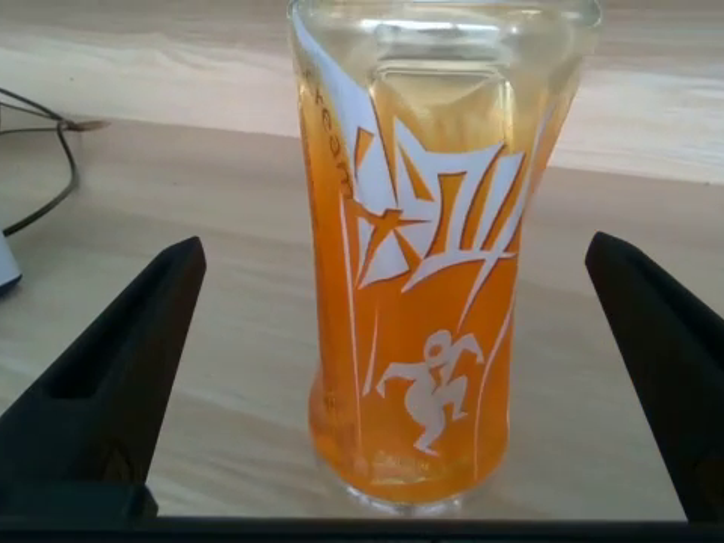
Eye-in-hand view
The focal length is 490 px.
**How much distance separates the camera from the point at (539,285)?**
282mm

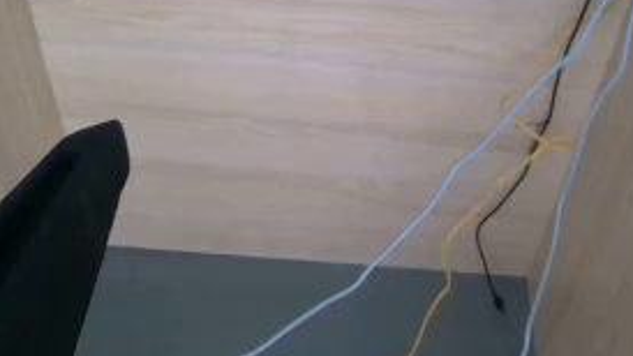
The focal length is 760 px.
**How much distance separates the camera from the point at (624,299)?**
851mm

